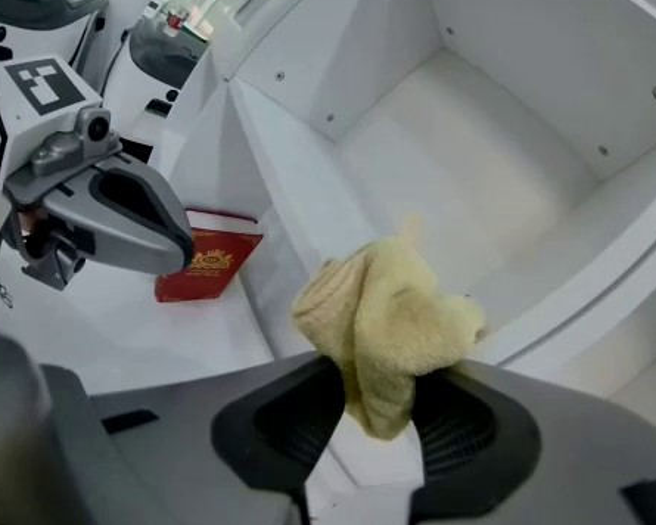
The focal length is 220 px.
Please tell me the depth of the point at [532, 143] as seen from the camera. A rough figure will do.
approximately 21 centimeters
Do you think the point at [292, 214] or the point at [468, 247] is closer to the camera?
the point at [292, 214]
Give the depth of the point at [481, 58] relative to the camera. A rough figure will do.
approximately 22 centimeters
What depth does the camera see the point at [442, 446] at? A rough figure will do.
approximately 7 centimeters
